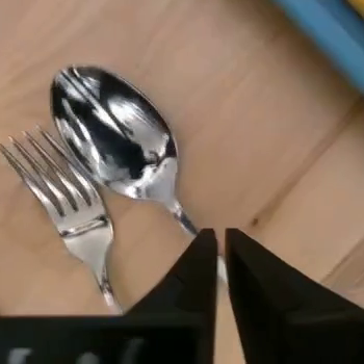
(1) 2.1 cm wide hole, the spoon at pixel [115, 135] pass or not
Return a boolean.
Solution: False
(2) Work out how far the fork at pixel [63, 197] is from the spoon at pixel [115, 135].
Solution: 4.3 cm
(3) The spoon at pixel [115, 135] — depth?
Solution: 14.9 cm
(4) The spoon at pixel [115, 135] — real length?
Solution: 7.6 cm
